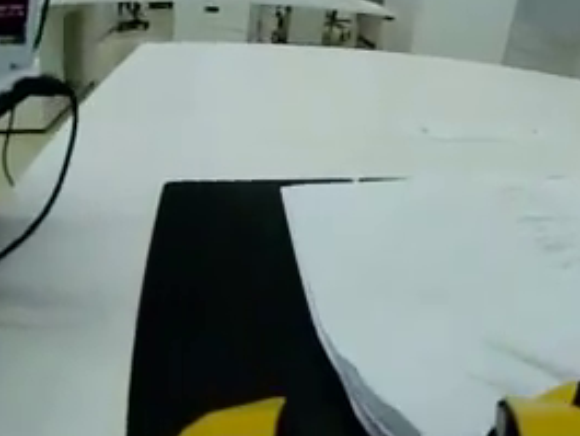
The picture puts the spot at (x=1, y=237) at a depth of 33.3 cm.
The camera depth at the spot at (x=314, y=29) is 482.1 cm.
For the spot at (x=504, y=154) versus the spot at (x=53, y=44), the deeper object is the spot at (x=53, y=44).
Seen from the camera, the spot at (x=160, y=391) lies at a depth of 22.8 cm.
Of the spot at (x=82, y=84) and the spot at (x=570, y=257), the one nearer the lens is the spot at (x=570, y=257).
